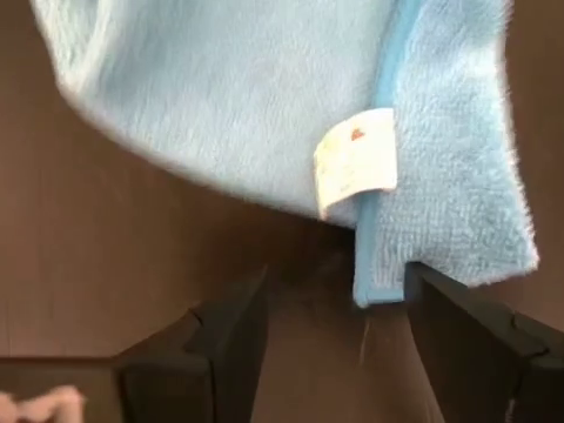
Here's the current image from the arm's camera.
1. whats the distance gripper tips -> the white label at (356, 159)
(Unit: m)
0.034
